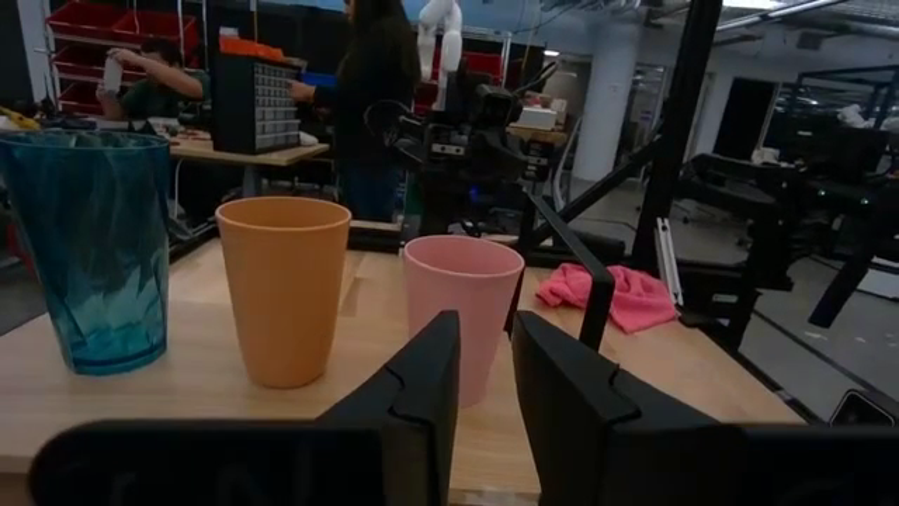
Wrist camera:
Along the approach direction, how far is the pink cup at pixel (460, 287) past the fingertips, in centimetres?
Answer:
Something like 15.9 cm.
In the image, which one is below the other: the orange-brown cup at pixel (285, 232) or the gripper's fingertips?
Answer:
The gripper's fingertips appear below the orange-brown cup at pixel (285, 232) in the image.
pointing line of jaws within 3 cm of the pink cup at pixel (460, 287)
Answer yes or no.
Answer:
no
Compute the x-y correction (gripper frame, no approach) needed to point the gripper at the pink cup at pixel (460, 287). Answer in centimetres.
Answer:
It's 0.6 cm to the left and 5.7 cm down in the gripper's frame.
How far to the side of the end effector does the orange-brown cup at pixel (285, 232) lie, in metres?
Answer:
Approximately 0.109 m to the left.
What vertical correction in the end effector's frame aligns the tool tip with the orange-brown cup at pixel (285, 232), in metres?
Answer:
Go 0.022 m down.
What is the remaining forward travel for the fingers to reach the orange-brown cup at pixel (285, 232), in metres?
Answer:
0.160 m in the pointing direction.
